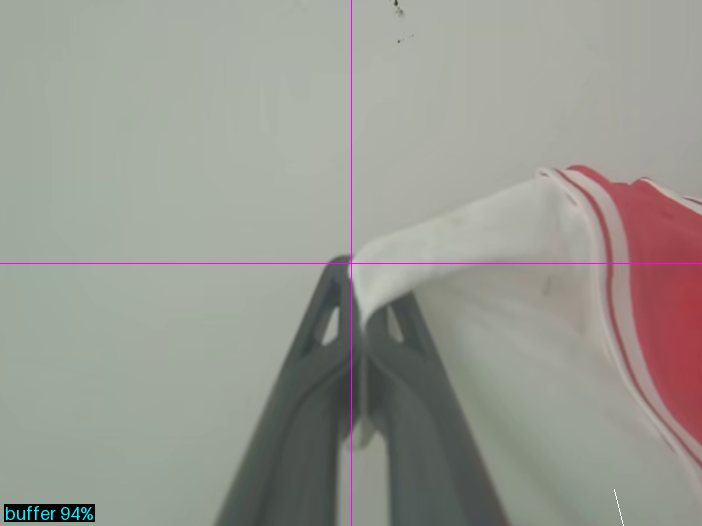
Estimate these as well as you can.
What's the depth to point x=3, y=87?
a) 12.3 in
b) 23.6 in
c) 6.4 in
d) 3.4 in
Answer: a) 12.3 in
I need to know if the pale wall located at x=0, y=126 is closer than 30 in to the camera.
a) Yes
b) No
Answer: a) Yes
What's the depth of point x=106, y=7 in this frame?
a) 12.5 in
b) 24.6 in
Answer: a) 12.5 in
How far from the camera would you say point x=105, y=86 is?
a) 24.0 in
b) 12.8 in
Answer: b) 12.8 in
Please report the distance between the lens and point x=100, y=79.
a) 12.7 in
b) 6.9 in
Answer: a) 12.7 in
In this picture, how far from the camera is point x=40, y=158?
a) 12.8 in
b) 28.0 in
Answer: a) 12.8 in
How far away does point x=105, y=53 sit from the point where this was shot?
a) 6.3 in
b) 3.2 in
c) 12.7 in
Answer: c) 12.7 in
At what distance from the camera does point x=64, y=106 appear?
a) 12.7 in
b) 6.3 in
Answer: a) 12.7 in
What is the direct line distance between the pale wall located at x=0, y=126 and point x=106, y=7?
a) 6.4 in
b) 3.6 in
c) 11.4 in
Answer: b) 3.6 in
